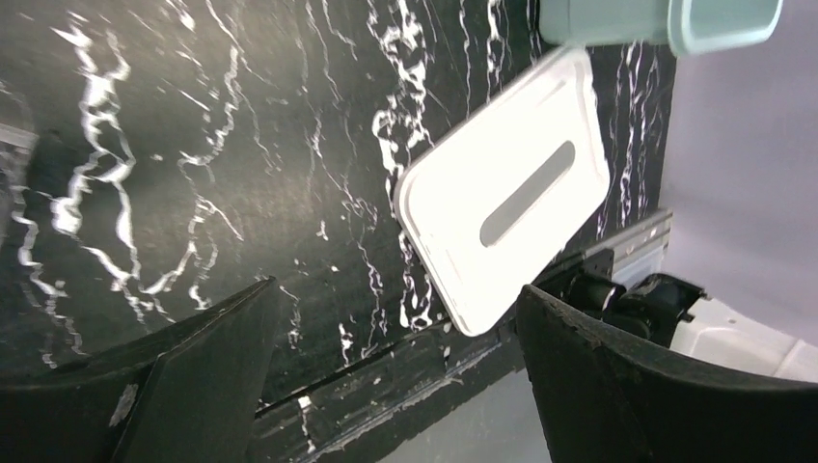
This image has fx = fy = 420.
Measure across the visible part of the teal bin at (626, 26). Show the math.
Actual size ≈ 22.5 cm
Edges: (539, 27), (775, 27)
Apparent size = 775 - 539 = 236 px
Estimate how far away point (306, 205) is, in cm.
31.6
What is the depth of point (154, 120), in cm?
24.5
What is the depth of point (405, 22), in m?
0.33
